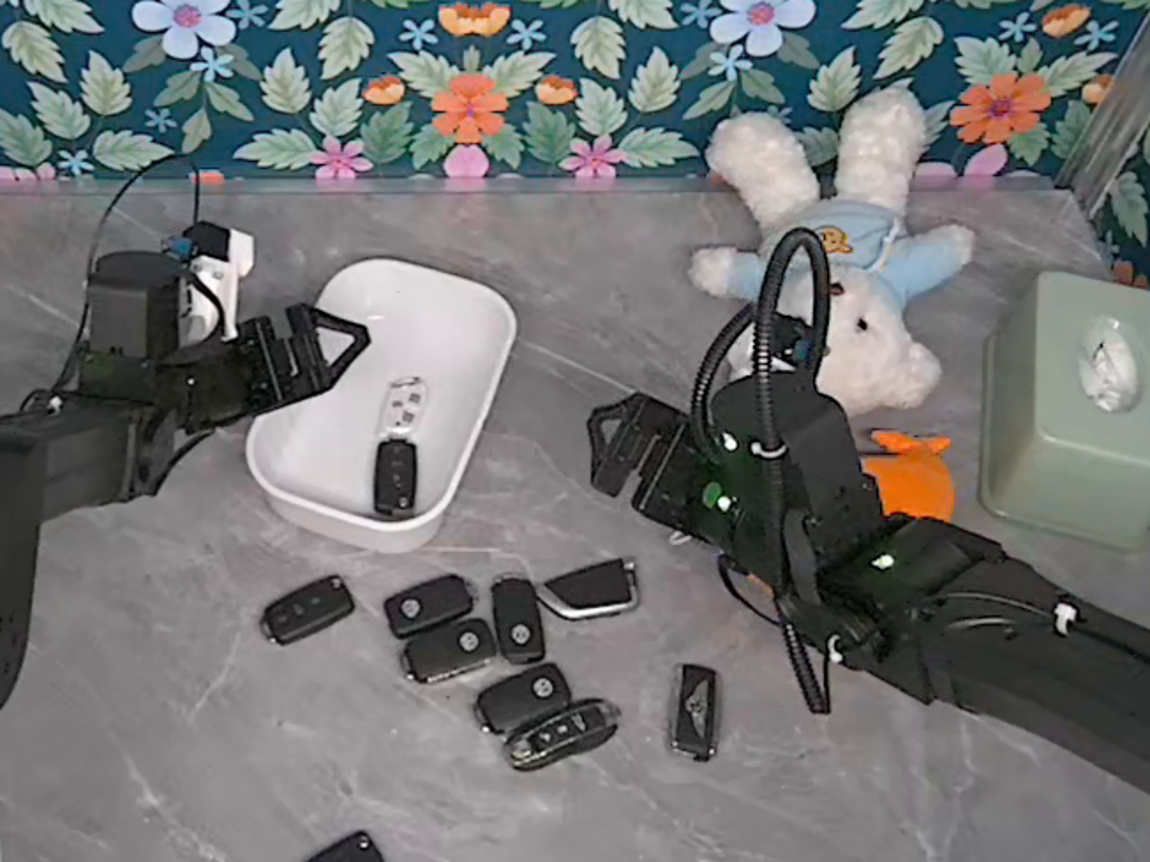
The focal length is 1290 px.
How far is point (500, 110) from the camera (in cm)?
119.7
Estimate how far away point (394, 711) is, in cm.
91.3
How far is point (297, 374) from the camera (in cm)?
91.4
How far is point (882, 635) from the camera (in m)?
0.619
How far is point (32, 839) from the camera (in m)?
0.860
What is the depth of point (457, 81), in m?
1.170
